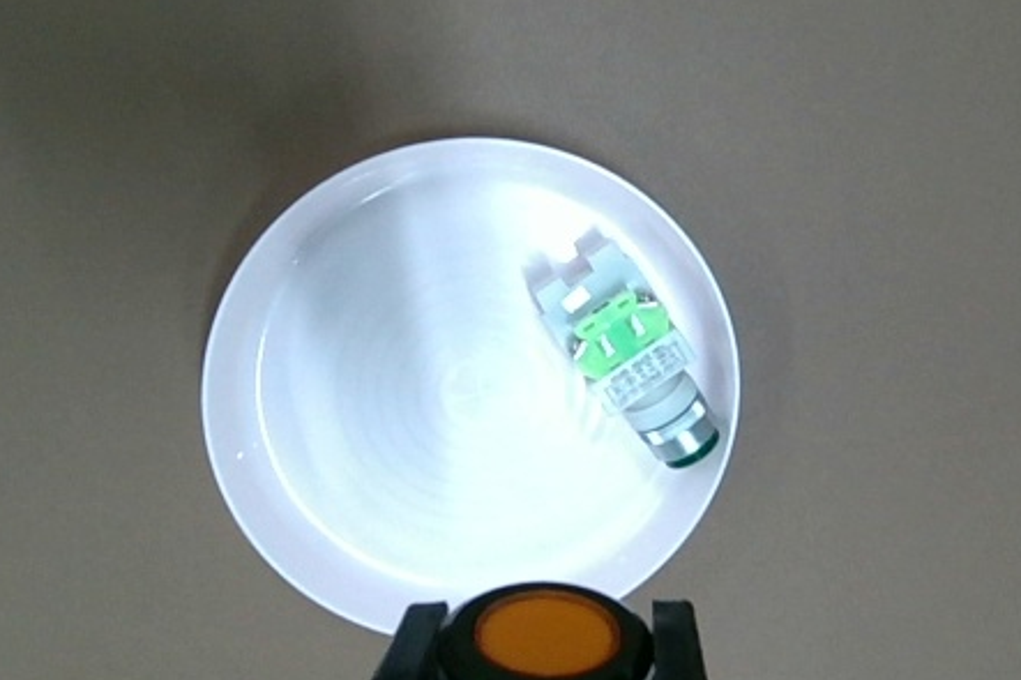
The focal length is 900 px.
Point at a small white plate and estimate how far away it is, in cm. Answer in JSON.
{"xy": [409, 448], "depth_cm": 32.2}
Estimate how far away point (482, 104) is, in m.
0.301
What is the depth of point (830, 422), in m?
0.354
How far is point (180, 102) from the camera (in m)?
0.284
